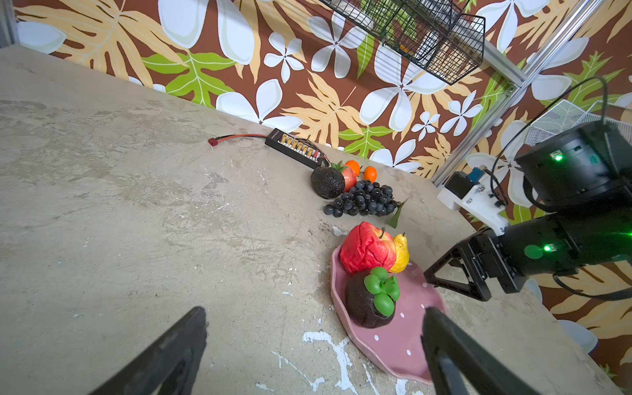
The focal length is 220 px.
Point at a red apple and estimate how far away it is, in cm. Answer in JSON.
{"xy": [367, 251], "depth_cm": 28.9}
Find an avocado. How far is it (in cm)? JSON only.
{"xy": [328, 178], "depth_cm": 41.9}
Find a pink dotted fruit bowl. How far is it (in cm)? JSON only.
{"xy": [389, 344], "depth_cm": 26.9}
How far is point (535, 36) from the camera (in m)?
0.641
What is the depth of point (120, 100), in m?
0.400
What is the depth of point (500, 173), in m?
0.730
